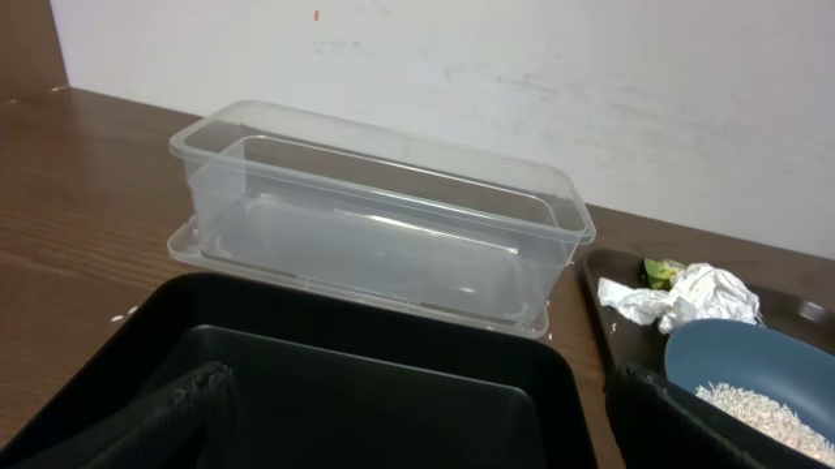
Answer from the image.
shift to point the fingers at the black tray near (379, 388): Left by 2.7 cm; down by 14.2 cm
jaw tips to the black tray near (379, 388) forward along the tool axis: 13.6 cm
